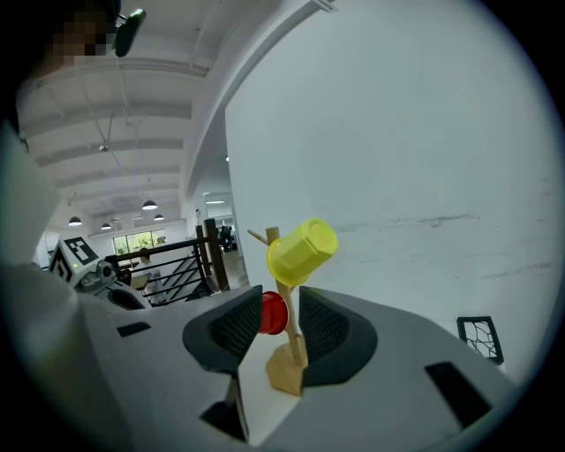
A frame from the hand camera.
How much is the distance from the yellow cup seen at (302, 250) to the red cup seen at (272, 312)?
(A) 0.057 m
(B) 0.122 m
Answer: (B) 0.122 m
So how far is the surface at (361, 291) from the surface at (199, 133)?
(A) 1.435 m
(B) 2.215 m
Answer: (B) 2.215 m
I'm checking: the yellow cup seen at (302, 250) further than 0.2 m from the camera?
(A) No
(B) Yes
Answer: (A) No
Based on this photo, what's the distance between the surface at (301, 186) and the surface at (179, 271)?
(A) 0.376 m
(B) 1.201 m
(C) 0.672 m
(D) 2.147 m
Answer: (D) 2.147 m
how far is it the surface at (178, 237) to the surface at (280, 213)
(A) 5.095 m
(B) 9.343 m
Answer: (A) 5.095 m
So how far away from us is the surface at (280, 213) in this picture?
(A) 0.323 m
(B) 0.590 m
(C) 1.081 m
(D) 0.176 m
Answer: (B) 0.590 m
